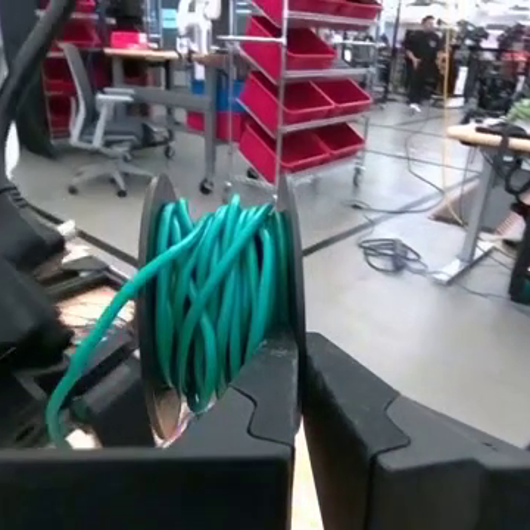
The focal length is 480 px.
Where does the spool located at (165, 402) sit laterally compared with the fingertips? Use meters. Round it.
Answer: Left by 0.03 meters.
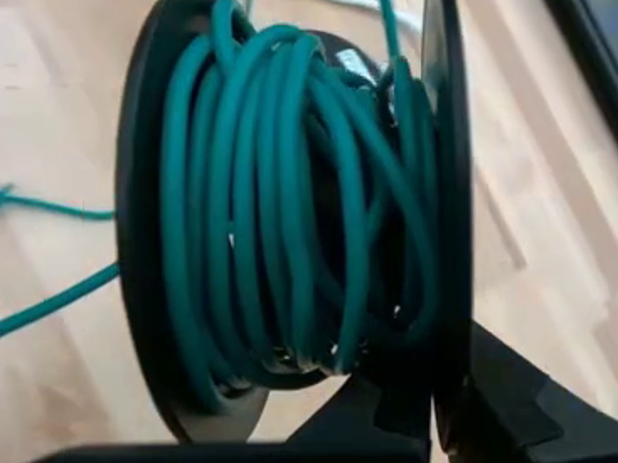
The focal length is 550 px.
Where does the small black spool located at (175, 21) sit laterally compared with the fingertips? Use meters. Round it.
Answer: Left by 0.04 meters.
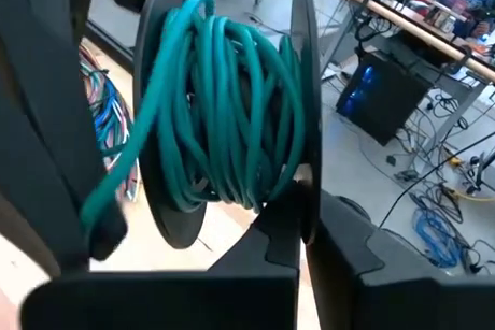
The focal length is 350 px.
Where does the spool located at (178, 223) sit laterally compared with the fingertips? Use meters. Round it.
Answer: Left by 0.04 meters.
